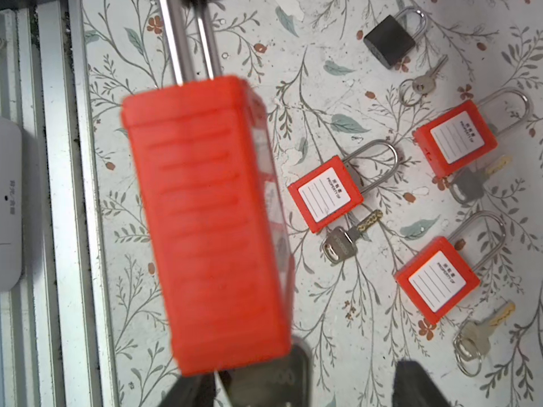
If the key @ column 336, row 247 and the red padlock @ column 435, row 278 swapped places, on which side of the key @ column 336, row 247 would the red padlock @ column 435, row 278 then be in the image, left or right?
left
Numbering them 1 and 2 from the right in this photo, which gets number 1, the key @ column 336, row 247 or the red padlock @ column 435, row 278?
the red padlock
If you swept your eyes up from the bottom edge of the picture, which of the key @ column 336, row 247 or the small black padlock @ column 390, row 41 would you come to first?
the key
